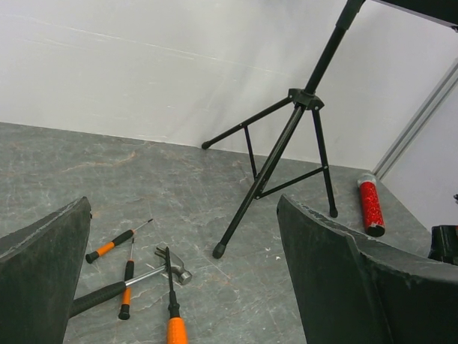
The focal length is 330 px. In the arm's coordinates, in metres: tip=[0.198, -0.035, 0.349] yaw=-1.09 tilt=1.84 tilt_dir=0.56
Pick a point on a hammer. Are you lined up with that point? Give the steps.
Hammer: pixel (112, 291)
Spot straight below the gripper: below the image
Gap right in the image ~ -0.025 m
Gap up in the image ~ 0.158 m
Image right, in the arm's axes = (cos(yaw), sin(yaw)) = (cos(-1.09), sin(-1.09)) = (0.462, -0.887)
Image up, in the arm's axes = (-sin(yaw), cos(yaw)) = (0.887, 0.462)
Move = gap right * image right + gap up * image up = -0.025 * (0.462, -0.887) + 0.158 * (0.887, 0.462) = (0.129, 0.095) m
Target = tip + move = (0.198, -0.035) + (0.129, 0.095) = (0.327, 0.060) m
Length of the move = sqrt(0.129**2 + 0.095**2) = 0.160 m
Lined up (within 0.02 m)? 0.160 >= 0.02, so no
